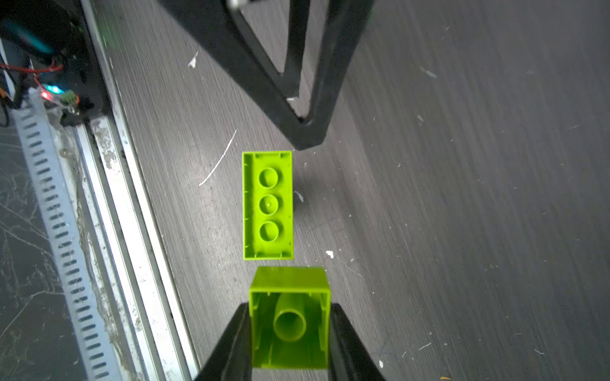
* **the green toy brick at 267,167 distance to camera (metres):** 0.133
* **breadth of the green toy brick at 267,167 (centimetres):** 3.1
